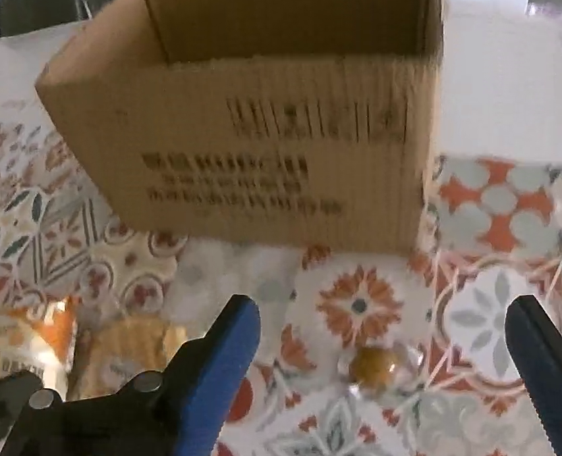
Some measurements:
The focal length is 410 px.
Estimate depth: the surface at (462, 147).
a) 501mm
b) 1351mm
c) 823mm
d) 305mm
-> d
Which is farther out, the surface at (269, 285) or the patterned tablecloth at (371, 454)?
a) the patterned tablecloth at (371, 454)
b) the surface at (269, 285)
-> b
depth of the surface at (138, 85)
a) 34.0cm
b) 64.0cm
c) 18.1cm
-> c
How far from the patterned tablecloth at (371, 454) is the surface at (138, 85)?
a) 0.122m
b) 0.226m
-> b
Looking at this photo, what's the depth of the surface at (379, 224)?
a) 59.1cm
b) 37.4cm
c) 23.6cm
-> c
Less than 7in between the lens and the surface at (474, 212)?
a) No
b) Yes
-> a
